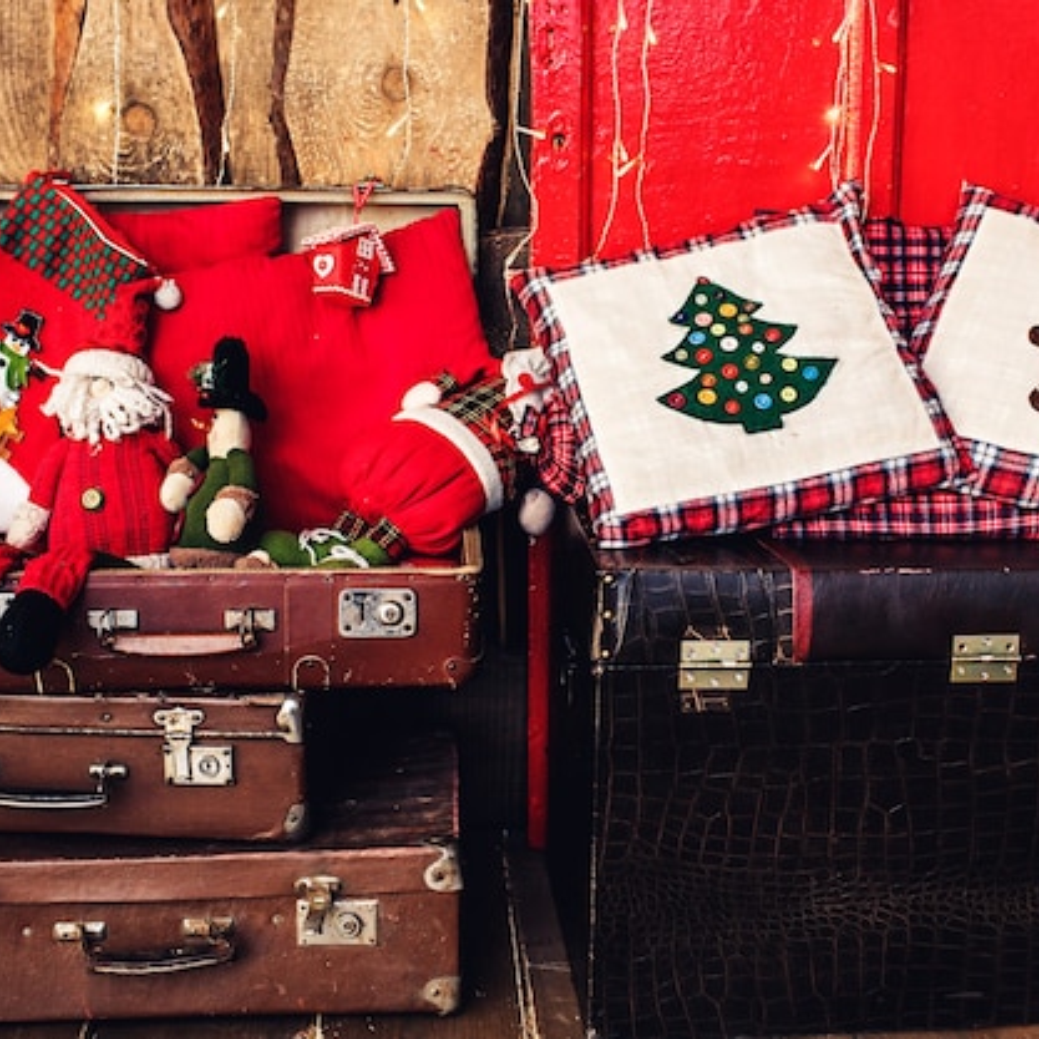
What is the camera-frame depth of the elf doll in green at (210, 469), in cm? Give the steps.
Edge pixels: (220, 338), (209, 566)
Actual size across the view ~ 30.7 cm
Apparent size = sqrt((220 - 209)**2 + (566 - 338)**2) = 228 px
Focal length ~ 1460 px
Distance = focal length * actual size / apparent size = 1460 * 30.7 / 228 = 196.6 cm
